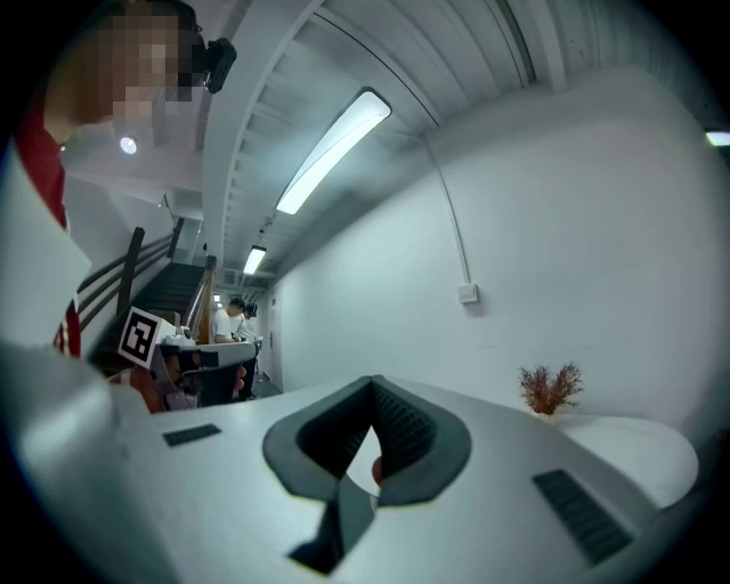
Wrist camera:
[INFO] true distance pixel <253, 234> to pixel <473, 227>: 2.77 meters
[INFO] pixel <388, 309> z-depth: 1.17 meters
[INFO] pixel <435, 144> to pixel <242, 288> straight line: 4.69 meters
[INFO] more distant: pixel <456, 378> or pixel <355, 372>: pixel <355, 372>
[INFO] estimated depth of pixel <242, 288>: 3.72 meters
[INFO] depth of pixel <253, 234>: 2.25 meters
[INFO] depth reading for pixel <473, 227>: 0.80 meters
